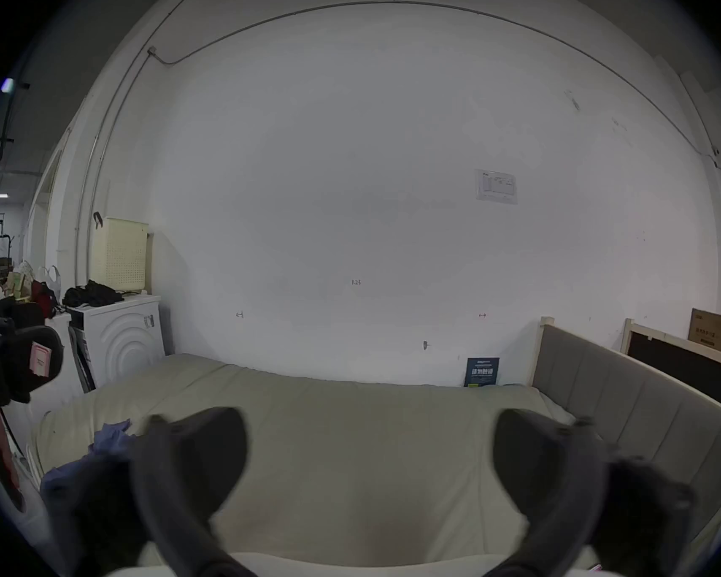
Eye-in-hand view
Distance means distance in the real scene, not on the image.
How far off is the spot at (298, 499) from the spot at (479, 372)? 1.004 m
How far off is the spot at (242, 487) from the spot at (410, 345)? 0.903 m
How far off is the spot at (330, 478) from the spot at (209, 134)? 1.881 m
